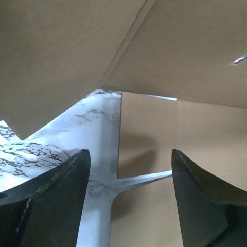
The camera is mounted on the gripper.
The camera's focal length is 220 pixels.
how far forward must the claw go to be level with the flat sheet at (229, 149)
3.0 centimetres along the approach axis.
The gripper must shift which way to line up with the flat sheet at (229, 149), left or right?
Confirmed: right.
